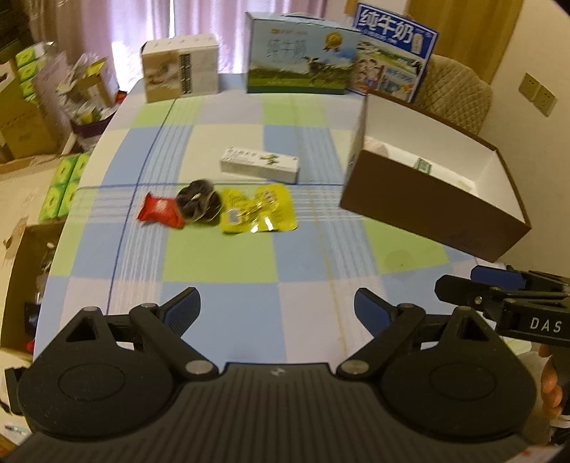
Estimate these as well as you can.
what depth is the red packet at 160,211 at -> 34.9 cm
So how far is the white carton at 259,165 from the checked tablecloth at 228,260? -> 16.7 cm
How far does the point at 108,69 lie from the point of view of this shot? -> 81.5 cm
